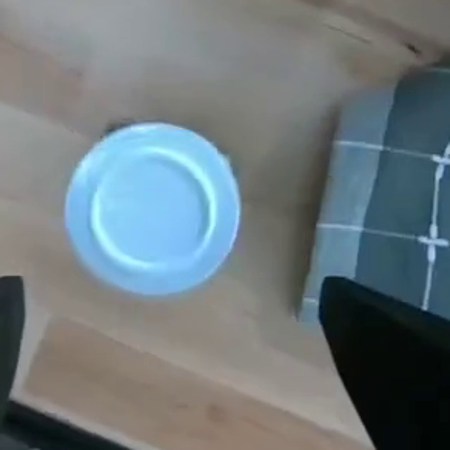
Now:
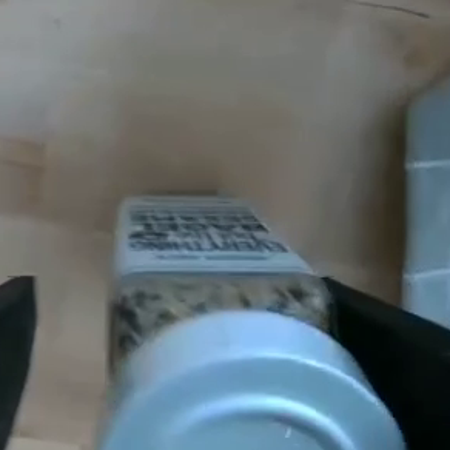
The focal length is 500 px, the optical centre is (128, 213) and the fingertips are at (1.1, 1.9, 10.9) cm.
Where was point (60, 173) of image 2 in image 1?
[92, 97]
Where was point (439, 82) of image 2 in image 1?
[369, 89]
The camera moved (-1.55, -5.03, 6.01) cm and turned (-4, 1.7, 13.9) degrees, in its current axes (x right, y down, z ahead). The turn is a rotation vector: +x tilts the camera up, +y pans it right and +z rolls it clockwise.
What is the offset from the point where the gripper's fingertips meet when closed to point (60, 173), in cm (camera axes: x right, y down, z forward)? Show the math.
Match in image 1: (92, 97)
Lens distortion: small
With the camera's turn undone = (92, 97) rotated by (4, -1.7, -13.9) degrees = (45, 74)
Disparity in y = 74 − 173 = -99 px
Pixels from centre = 74 − 213 = -139 px
Depth = (focal length × move down − pixels from centre × move ahead) / disparity = (500 × (-5.03) − (-139) × 6.01) / (-99) = (-2515 − (-835.39)) / (-99) = -1679.61 / (-99) = 17.0 cm
Right of the camera = (x − centre x) × depth / focal length = (60 − 128) × 17.0 / 500 = -2.3 cm
Down from the camera = (y − centre y) × depth / focal length = (173 − 213) × 17.0 / 500 = -1.4 cm
Offset = (right, down, depth) − fingertips = (-2.3, -1.4, 17.0) − (1.1, 1.9, 10.9) = (-3.4, -3.3, 6.1) cm
Between the fingers? no
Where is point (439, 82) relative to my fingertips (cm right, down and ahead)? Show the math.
Match in image 1: (369, 89)
Lens distortion: small
With the camera's turn undone = (369, 89) rotated by (4, -1.7, -13.9) degrees = (315, 0)
Disparity in x = 315 − 439 = -124 px
Pixels from centre = 315 − 128 = 187 px
Depth = (focal length × move right − pixels from centre × move ahead) / disparity = (500 × (-1.55) − 187 × 6.01) / (-124) = (-775 − 1123.87) / (-124) = -1898.87 / (-124) = 15.3 cm
Right of the camera = (x − centre x) × depth / focal length = (439 − 128) × 15.3 / 500 = 9.5 cm
Down from the camera = (y − centre y) × depth / focal length = (82 − 213) × 15.3 / 500 = -4.0 cm
Offset = (right, down, depth) − fingertips = (9.5, -4.0, 15.3) − (1.1, 1.9, 10.9) = (8.4, -5.9, 4.4) cm
Between the fingers? no
